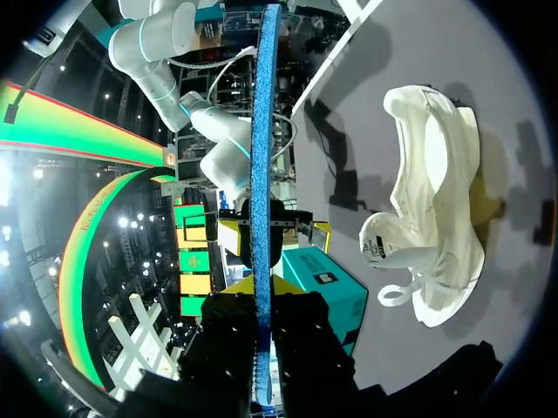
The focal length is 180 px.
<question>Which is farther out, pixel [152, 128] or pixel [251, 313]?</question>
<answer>pixel [152, 128]</answer>
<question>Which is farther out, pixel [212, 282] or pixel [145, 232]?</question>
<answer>pixel [212, 282]</answer>
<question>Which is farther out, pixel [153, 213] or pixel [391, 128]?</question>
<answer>pixel [153, 213]</answer>
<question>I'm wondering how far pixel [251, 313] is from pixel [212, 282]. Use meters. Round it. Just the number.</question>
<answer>7.5</answer>
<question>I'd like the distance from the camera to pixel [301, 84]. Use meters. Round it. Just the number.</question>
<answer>2.3</answer>
